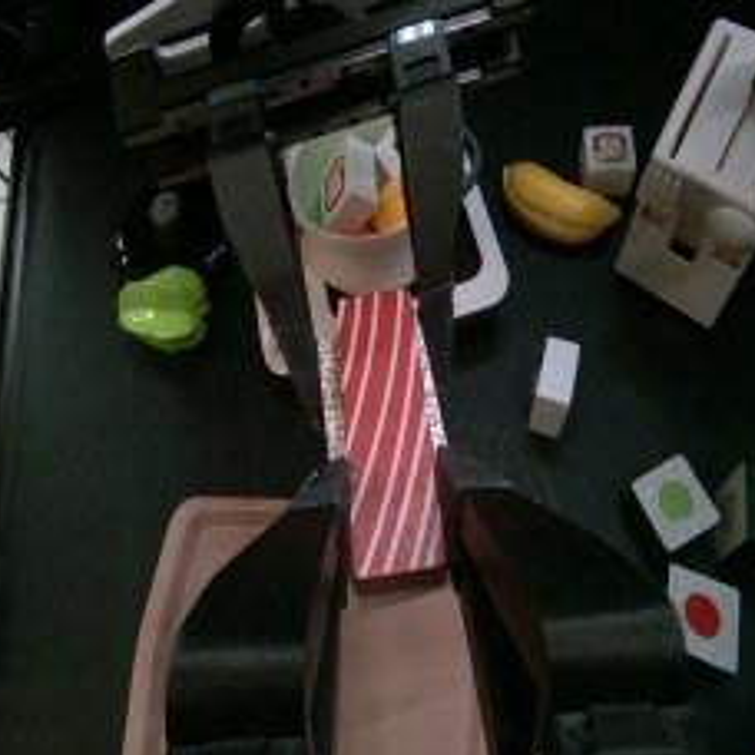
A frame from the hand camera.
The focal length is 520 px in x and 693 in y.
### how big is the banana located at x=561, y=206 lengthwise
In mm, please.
94 mm.

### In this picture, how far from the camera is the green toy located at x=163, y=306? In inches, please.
16.8 in.

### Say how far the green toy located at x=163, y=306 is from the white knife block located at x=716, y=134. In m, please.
0.398 m.

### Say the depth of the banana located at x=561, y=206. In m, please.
0.427 m.

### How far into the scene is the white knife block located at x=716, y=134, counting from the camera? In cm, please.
30.2 cm.

